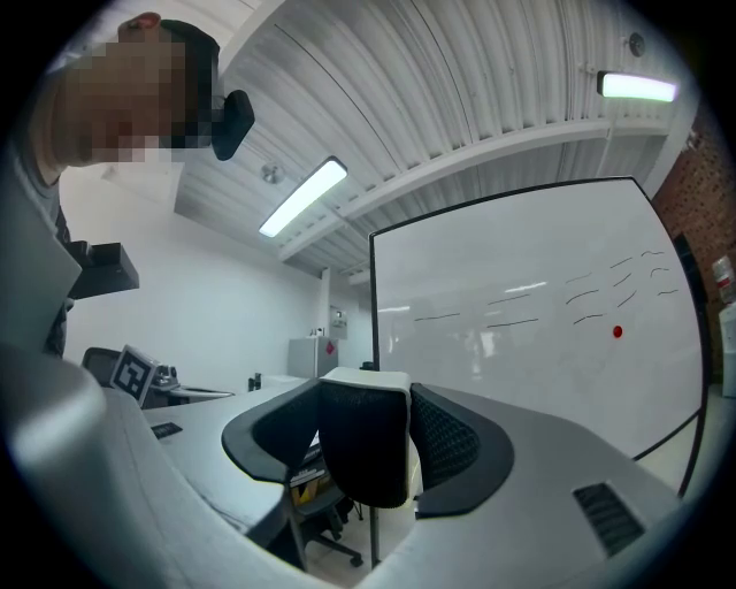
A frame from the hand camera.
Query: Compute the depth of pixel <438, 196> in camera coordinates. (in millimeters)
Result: Approximately 1952 mm.
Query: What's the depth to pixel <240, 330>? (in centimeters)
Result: Approximately 203.2 cm.
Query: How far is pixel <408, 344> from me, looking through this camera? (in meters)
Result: Approximately 0.488 m.
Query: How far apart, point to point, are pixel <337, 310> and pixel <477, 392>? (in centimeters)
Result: Approximately 314.5 cm.
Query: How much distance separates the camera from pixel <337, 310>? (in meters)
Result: Approximately 3.372 m.
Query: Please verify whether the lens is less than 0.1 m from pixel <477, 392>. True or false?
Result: False.
